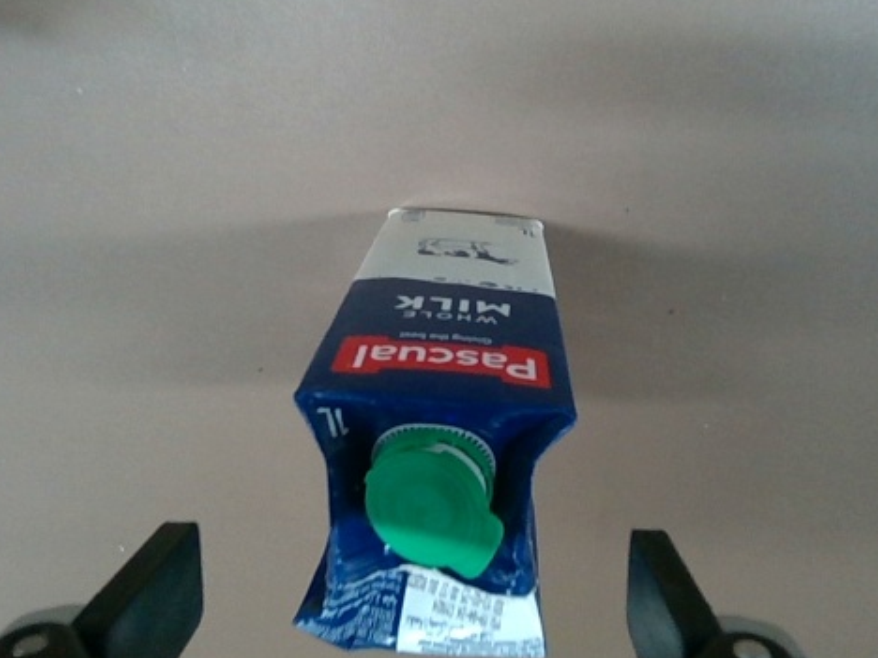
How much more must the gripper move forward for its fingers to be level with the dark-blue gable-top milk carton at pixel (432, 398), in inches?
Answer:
Estimated 0.7in.
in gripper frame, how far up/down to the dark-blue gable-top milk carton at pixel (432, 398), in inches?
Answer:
Shift 1.4in up.
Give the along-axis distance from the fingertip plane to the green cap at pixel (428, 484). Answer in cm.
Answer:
I'd say 0.6cm.
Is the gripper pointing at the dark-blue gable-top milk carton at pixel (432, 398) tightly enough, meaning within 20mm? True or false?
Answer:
False
